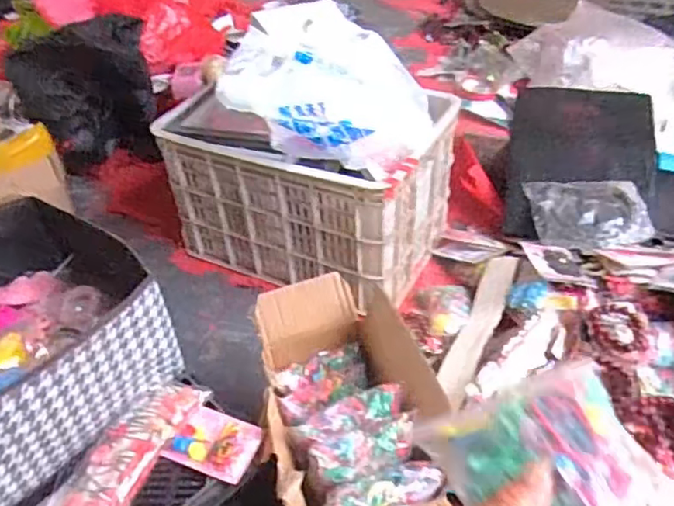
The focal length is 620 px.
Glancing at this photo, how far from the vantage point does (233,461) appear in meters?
0.736

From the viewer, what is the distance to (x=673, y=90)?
55.52 inches

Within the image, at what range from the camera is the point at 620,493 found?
277 millimetres

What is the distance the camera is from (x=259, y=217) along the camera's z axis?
1.166 m

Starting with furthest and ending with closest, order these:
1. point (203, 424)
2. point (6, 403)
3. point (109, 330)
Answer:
point (203, 424)
point (109, 330)
point (6, 403)

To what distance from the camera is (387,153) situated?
41.99 inches

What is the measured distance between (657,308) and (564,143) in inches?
17.48

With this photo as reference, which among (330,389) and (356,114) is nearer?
(330,389)

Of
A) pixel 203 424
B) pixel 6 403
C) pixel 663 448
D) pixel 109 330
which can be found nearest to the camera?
pixel 6 403

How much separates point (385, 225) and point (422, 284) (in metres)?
0.244

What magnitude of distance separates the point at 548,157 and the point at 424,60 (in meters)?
0.468

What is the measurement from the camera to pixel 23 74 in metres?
1.250

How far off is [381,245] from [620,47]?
2.610 ft

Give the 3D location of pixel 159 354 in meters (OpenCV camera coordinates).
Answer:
(-0.222, 0.126, 0.768)

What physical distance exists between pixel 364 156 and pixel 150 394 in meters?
0.517

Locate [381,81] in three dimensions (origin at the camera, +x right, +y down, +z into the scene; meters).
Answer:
(0.079, -0.306, 1.109)

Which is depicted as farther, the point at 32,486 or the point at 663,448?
the point at 663,448

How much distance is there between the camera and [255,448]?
2.469 ft

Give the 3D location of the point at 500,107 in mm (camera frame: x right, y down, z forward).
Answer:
(371, -330, 1410)

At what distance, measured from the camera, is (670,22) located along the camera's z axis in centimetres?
162.2

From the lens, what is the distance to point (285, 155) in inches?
40.97

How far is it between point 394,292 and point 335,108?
368mm

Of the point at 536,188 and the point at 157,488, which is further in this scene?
the point at 536,188
